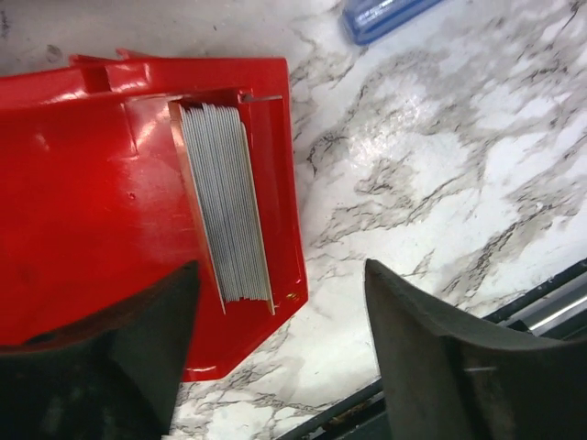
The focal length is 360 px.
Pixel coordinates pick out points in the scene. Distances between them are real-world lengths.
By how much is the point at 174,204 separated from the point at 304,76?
0.097 meters

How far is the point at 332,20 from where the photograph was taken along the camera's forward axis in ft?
0.560

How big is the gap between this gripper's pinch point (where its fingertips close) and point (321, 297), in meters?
0.086

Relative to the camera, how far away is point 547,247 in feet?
0.727

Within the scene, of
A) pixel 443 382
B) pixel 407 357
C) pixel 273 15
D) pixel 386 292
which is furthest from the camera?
pixel 273 15

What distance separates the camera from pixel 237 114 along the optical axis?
0.125 metres

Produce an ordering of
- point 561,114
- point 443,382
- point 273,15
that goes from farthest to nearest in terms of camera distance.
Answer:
1. point 561,114
2. point 273,15
3. point 443,382

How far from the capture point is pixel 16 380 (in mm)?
53

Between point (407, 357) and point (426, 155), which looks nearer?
point (407, 357)

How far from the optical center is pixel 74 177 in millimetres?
189

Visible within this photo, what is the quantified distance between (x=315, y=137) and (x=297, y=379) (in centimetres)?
16.8

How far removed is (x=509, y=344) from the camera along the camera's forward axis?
6.3 centimetres

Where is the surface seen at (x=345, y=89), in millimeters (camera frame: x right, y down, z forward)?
(25, -68, 182)

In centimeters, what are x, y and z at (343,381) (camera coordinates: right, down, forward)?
(3.4, 11.3, 25.5)

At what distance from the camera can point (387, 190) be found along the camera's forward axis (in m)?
0.203

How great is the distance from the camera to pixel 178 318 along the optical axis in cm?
12.1

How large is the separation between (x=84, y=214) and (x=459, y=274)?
0.739ft

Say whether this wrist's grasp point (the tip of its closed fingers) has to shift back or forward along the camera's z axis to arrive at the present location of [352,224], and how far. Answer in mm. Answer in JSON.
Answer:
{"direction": "forward", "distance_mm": 61}

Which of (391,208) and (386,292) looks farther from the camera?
(391,208)

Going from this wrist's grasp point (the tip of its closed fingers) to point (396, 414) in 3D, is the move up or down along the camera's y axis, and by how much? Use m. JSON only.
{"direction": "down", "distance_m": 0.038}

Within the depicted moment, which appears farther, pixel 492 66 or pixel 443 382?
pixel 492 66

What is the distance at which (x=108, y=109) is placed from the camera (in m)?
0.177

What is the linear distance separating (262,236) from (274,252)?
12mm

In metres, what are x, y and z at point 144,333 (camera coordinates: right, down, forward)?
(-0.040, 0.029, 0.095)

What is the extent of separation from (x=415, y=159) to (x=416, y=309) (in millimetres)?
126

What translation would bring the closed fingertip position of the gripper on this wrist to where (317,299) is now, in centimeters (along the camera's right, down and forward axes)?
(1.9, 2.9, 7.9)
